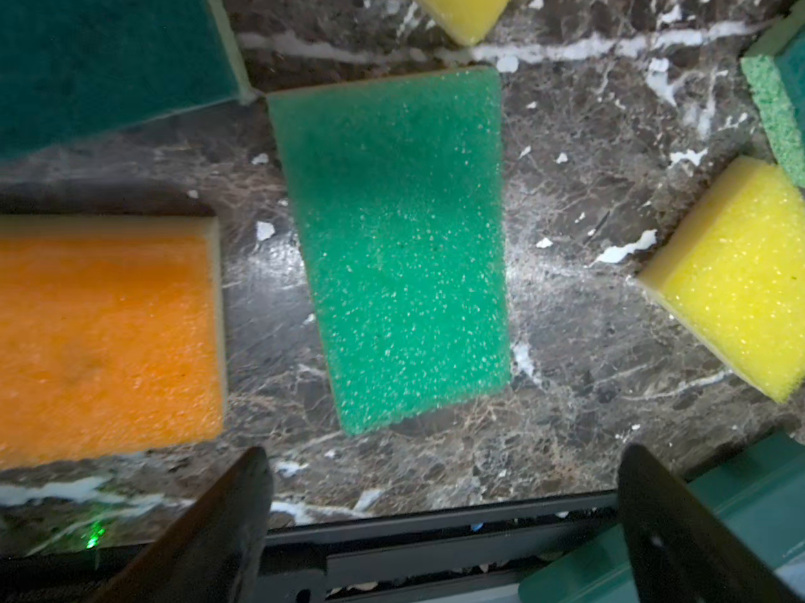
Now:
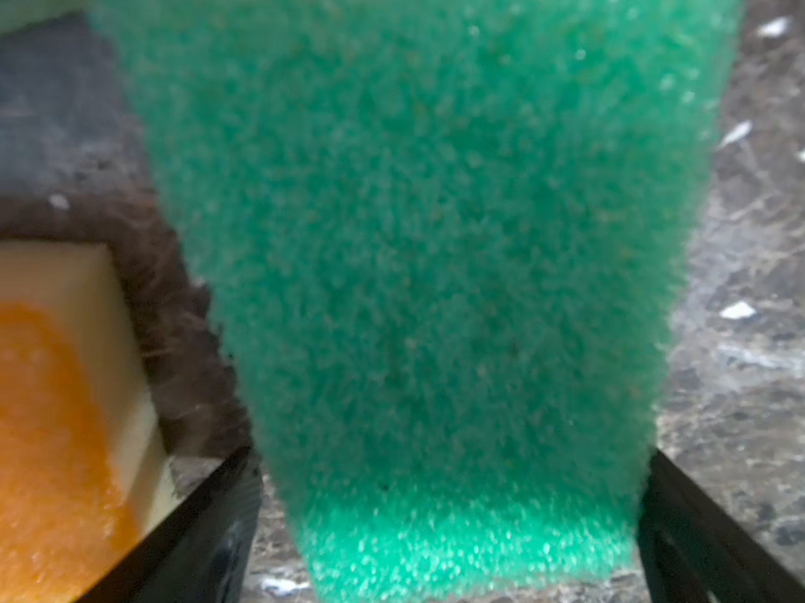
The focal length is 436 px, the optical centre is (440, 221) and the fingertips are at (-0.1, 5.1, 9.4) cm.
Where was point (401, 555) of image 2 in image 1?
[387, 386]
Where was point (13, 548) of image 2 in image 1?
[161, 391]
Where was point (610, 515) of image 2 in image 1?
[495, 354]
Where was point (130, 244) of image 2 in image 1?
[228, 217]
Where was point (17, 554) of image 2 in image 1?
[159, 397]
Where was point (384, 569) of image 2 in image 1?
[378, 396]
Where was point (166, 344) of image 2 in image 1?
[237, 278]
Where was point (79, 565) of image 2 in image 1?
[195, 402]
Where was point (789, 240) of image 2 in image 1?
[560, 203]
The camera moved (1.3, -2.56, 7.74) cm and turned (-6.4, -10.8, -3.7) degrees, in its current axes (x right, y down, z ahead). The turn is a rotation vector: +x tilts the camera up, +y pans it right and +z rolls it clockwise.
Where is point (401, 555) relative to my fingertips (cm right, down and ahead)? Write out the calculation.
In image 1: (387, 386)
Lens distortion: small
With the camera's turn undone = (387, 386) rotated by (6.4, 10.8, 3.7) degrees = (461, 330)
Disparity in y = 330 - 555 = -225 px
Pixels from centre = 330 - 221 = 109 px
Depth = (focal length * move down - pixels from centre * move ahead) / disparity = (436 * (-2.56) - 109 * 7.74) / (-225) = (-1116.16 - 843.66) / (-225) = -1959.82 / (-225) = 8.7 cm
Right of the camera ~ -0.8 cm
Down from the camera ~ 6.3 cm
From the fingertips = (right, down, depth) - fingertips = (-0.8, 6.3, 8.7) - (-0.1, 5.1, 9.4) = (-0.7, 1.2, -0.7) cm
Between the fingers? yes
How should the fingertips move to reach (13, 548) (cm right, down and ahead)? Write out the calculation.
In image 1: (161, 391)
Lens distortion: small
With the camera's turn undone = (161, 391) rotated by (6.4, 10.8, 3.7) degrees = (265, 311)
Disparity in x = 265 - 13 = 252 px
Pixels from centre = 265 - 440 = -175 px
Depth = (focal length * move right - pixels from centre * move ahead) / disparity = (436 * 1.3 - (-175) * 7.74) / 252 = (566.8 - (-1354.5)) / 252 = 1921.3 / 252 = 7.6 cm
Right of the camera ~ -7.5 cm
Down from the camera ~ 5.4 cm
From the fingertips = (right, down, depth) - fingertips = (-7.5, 5.4, 7.6) - (-0.1, 5.1, 9.4) = (-7.4, 0.3, -1.8) cm
Between the fingers? no
